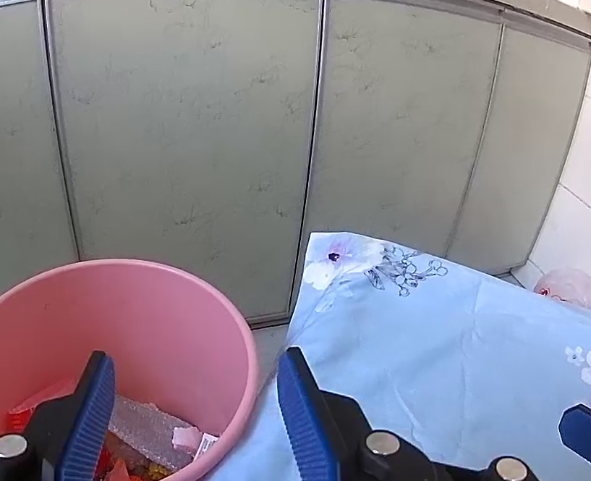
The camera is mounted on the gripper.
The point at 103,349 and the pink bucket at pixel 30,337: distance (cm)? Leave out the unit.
8
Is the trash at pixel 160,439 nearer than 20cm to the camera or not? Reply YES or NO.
NO.
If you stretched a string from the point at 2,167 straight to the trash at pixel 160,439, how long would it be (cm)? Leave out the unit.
46
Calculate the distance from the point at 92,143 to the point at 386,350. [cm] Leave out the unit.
50
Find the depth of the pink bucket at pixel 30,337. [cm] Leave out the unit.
33
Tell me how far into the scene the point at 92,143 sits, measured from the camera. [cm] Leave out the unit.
59
